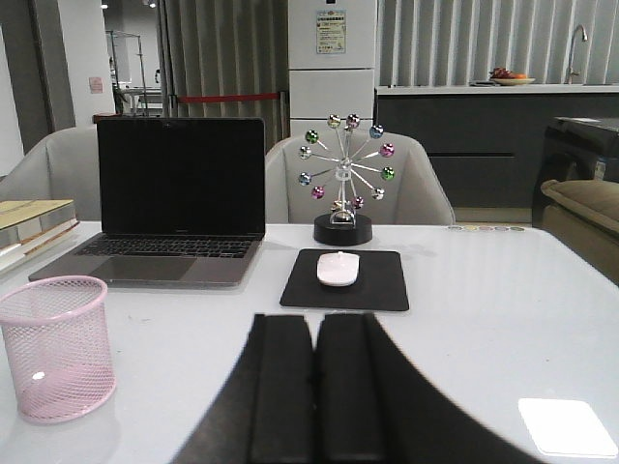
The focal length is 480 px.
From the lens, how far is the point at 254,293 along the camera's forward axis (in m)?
0.639

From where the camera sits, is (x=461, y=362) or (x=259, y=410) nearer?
(x=259, y=410)

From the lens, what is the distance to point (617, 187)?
1.430m

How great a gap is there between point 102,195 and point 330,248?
424 mm

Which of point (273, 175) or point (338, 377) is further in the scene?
point (273, 175)

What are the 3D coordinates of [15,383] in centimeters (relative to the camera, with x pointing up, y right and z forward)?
(-13.6, -24.2, 40.1)

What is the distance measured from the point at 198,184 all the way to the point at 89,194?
0.549 metres

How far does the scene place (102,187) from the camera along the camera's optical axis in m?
0.861

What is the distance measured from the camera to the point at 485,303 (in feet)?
1.977

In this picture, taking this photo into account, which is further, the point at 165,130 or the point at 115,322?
the point at 165,130

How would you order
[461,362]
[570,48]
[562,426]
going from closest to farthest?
[562,426] < [461,362] < [570,48]

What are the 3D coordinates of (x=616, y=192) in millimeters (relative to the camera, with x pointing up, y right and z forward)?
(81, 893, 1384)

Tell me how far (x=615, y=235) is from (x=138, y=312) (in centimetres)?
121.0

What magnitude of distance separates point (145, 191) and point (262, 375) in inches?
32.21

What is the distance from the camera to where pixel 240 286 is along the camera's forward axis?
2.163 feet

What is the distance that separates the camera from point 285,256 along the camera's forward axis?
766 mm

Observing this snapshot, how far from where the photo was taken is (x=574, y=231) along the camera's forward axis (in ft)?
4.797

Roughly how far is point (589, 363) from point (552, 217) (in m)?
1.248

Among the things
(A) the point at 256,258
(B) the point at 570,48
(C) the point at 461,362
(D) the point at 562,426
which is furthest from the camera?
(B) the point at 570,48

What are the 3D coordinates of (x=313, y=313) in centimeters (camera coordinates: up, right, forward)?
(-11.3, 0.9, 57.8)

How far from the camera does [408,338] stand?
524 mm

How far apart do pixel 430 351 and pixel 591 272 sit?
348 mm

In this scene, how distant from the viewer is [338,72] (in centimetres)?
319.1
